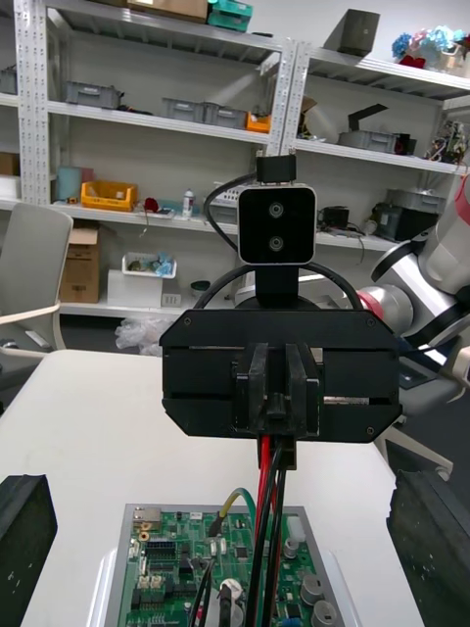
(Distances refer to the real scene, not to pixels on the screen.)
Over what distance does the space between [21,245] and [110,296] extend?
1.223 m

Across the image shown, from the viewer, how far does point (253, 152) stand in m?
2.666

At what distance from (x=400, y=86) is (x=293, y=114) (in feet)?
2.812

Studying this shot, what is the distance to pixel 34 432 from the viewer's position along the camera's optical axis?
2.218 ft

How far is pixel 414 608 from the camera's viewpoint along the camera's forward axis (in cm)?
47.9

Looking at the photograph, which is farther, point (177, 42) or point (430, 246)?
point (177, 42)

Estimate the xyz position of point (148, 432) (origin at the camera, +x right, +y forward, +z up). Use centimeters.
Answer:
(-15.7, 72.1, -22.7)

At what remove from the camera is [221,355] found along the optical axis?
0.675ft

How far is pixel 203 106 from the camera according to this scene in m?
2.180

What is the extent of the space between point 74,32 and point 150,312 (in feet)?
5.839

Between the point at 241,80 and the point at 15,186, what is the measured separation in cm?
158.8

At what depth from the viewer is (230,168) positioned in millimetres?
2710

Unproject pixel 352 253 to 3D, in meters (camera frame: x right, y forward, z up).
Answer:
(0.924, 2.950, 0.453)

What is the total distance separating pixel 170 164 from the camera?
265.1cm

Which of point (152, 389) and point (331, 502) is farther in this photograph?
point (152, 389)

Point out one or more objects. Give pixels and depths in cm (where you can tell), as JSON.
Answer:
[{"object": "wires", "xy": [267, 490]}, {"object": "board", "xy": [165, 578], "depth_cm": 32.5}]

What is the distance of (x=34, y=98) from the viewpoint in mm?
2063

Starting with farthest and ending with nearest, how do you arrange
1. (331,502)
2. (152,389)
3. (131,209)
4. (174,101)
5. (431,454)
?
(131,209), (174,101), (431,454), (152,389), (331,502)
